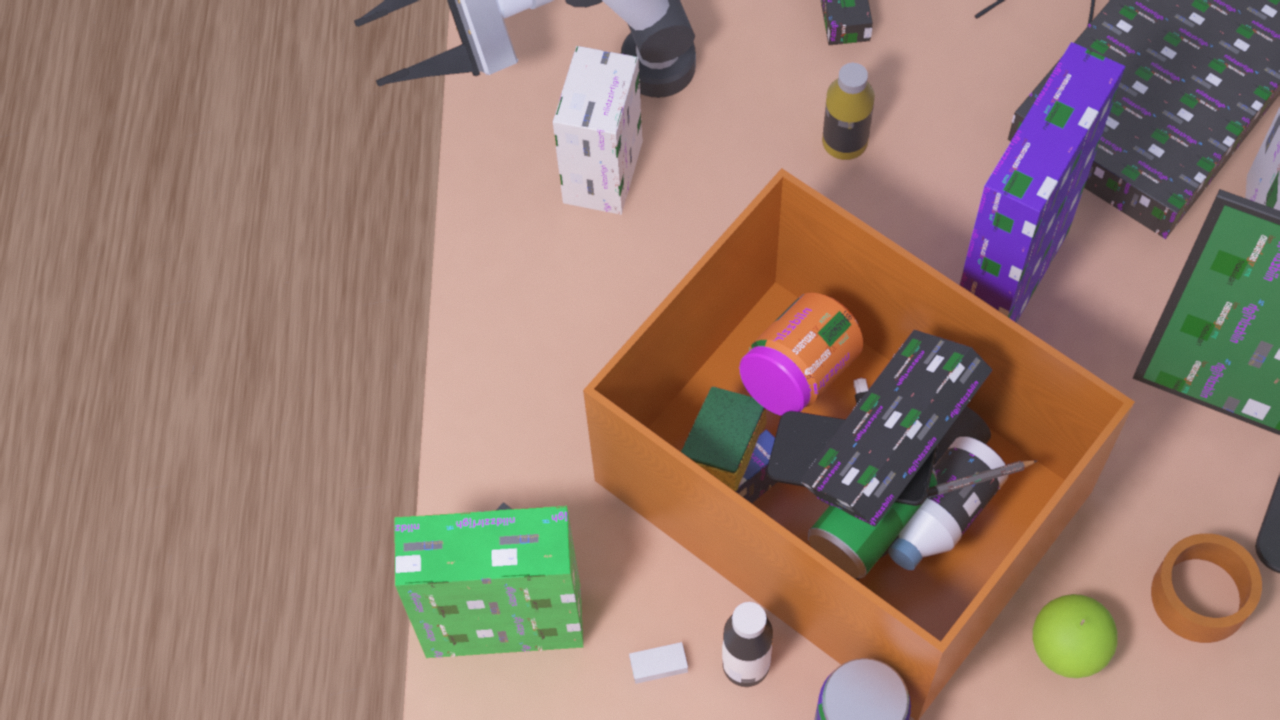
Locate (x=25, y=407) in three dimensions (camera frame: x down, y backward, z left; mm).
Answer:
(70, -2899, 902)

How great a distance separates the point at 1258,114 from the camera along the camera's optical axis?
2.12 metres

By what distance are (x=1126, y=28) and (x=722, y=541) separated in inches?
29.76

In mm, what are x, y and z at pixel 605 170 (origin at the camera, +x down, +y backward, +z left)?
(-198, -2059, 36)

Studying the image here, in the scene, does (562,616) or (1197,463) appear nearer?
(562,616)

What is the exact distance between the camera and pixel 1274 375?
1.79 metres

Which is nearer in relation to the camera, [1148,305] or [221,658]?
[1148,305]

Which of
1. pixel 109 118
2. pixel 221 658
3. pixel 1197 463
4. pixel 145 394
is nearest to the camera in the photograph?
pixel 1197 463

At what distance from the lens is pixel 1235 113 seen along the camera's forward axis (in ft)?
6.90

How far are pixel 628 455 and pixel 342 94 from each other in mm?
1433

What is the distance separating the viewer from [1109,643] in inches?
72.86

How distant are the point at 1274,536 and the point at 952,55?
25.29 inches

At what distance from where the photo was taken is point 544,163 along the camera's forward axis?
2167 millimetres

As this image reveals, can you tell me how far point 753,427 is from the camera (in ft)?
6.25

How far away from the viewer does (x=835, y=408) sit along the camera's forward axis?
2027 mm

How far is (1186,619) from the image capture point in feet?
6.15

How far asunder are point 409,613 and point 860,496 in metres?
0.42
